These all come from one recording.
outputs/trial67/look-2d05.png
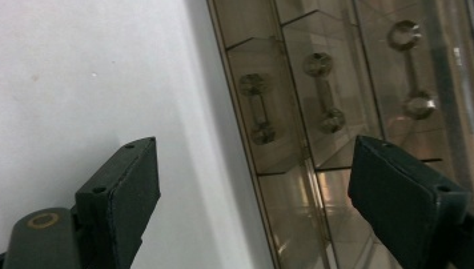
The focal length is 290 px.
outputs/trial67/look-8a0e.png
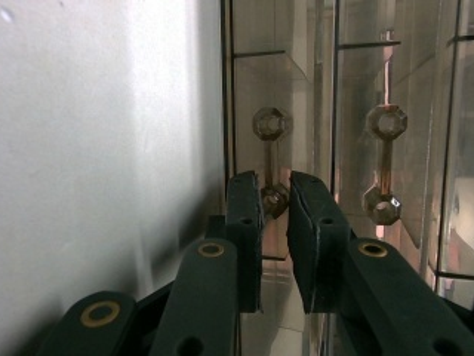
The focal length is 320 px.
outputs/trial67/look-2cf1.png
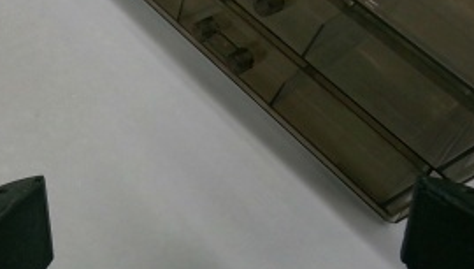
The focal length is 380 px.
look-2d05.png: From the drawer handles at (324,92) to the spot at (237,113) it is 2.0 inches.
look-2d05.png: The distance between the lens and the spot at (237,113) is 6.3 inches.
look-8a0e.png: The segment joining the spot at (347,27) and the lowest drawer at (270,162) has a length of 1.9 inches.
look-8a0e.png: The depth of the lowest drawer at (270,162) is 3.8 inches.
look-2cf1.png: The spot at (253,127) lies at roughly 7.7 inches from the camera.
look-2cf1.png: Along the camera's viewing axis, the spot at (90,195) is 5.8 inches out.
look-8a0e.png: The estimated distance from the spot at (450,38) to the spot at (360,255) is 2.8 inches.
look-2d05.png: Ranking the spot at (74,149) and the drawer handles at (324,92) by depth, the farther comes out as the drawer handles at (324,92).
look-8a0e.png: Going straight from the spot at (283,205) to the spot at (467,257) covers 2.3 inches.
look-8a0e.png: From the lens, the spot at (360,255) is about 2.4 inches away.
